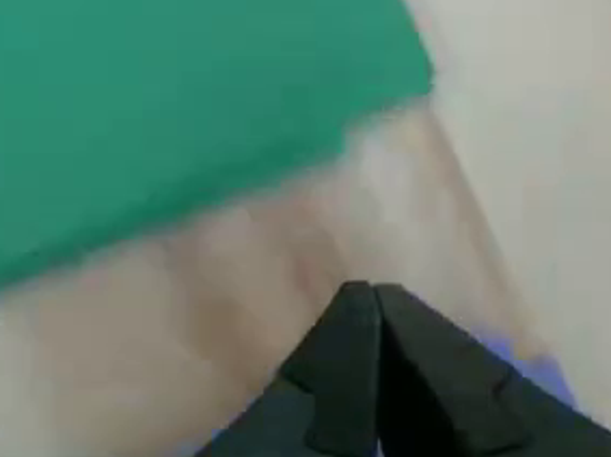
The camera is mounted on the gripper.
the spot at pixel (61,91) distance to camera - 5 inches
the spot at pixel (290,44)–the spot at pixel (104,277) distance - 2 inches
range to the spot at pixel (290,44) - 5 inches
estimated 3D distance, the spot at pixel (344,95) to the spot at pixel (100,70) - 2 inches
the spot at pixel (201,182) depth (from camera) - 5 inches
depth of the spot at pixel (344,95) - 5 inches
